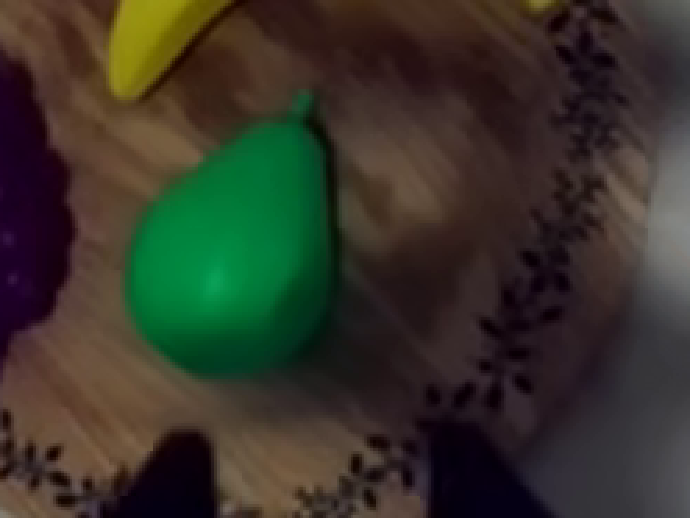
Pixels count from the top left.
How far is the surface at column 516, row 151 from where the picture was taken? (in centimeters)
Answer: 32.2 cm.
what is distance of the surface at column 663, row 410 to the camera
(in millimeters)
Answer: 318 mm.
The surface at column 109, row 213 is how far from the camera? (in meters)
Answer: 0.366 m.
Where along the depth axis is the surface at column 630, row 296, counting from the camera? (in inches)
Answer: 12.6 in.
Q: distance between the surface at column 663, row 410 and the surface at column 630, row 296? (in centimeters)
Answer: 3.7 cm.
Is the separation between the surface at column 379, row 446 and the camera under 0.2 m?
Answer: Nope.
